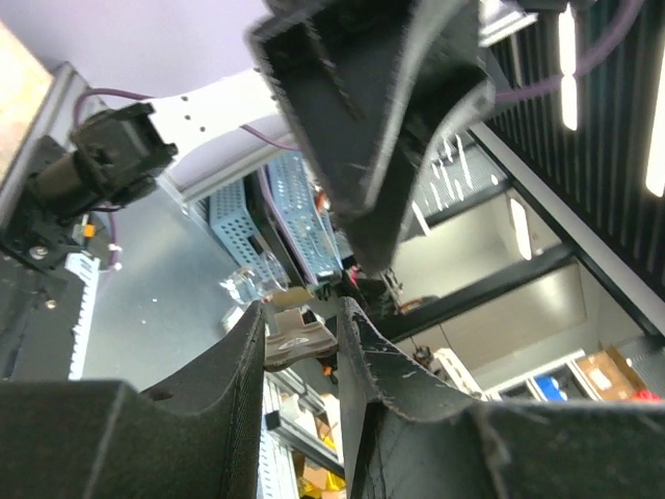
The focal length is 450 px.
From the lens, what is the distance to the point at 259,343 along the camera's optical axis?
109mm

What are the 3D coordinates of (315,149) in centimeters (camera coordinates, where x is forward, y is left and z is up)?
(16.4, 0.7, 3.7)

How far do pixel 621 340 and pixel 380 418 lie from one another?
4.092 meters

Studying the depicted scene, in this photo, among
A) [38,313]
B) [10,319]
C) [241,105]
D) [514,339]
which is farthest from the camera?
[514,339]

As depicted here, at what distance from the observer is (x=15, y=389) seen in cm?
3.2

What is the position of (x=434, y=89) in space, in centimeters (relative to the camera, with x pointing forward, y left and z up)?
(23.2, -5.2, 8.1)

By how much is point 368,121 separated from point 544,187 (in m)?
4.249

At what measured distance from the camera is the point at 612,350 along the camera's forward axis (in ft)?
10.908

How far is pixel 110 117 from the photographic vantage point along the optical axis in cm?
41.5

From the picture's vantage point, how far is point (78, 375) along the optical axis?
15.79 inches

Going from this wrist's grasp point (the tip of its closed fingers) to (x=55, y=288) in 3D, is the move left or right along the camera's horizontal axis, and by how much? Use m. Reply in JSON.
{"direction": "left", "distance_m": 0.261}

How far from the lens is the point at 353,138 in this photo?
0.162m

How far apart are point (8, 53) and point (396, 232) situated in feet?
1.952

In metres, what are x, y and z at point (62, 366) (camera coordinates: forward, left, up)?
(0.387, 0.243, -0.105)

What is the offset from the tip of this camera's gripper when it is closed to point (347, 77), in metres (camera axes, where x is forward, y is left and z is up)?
(0.023, -0.015, 0.085)

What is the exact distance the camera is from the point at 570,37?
2.936 metres

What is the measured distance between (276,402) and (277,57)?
0.737 metres

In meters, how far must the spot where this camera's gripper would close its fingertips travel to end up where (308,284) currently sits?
0.882

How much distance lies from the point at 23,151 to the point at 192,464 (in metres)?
0.557

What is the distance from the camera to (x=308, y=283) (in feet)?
3.358

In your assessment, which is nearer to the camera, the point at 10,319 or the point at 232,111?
the point at 10,319

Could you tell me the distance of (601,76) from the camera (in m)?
3.002

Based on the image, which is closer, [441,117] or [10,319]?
[441,117]

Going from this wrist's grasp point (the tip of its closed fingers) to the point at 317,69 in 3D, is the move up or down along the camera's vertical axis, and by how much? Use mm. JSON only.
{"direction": "up", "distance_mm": 90}

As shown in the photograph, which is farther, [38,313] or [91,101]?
[91,101]

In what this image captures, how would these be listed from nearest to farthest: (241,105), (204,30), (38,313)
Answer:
(38,313) → (241,105) → (204,30)

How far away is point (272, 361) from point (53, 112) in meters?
0.600
